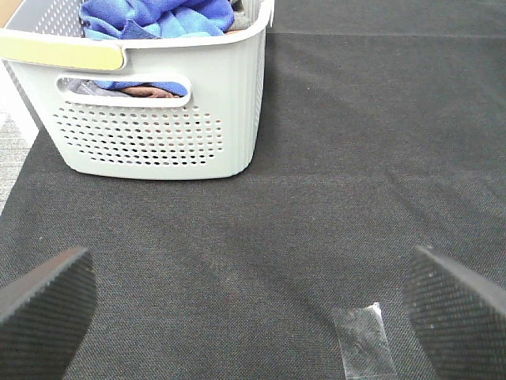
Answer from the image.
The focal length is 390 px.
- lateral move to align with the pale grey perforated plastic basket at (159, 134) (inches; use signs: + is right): -3.6
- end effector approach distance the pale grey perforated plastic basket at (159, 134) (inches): 11.4
